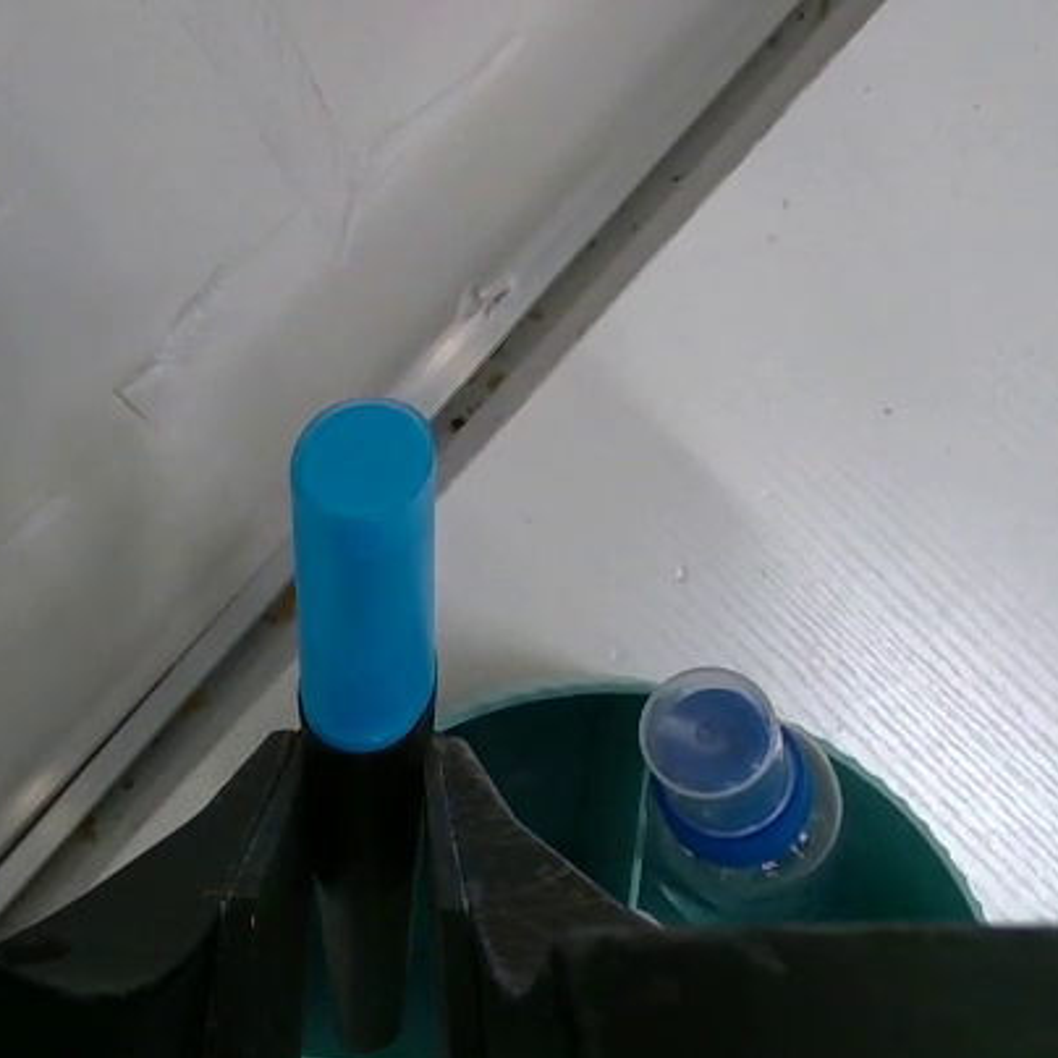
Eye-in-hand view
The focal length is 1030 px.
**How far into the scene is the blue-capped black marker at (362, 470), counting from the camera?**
Roughly 10.2 centimetres.

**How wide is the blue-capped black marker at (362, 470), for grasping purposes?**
Roughly 1.5 centimetres.

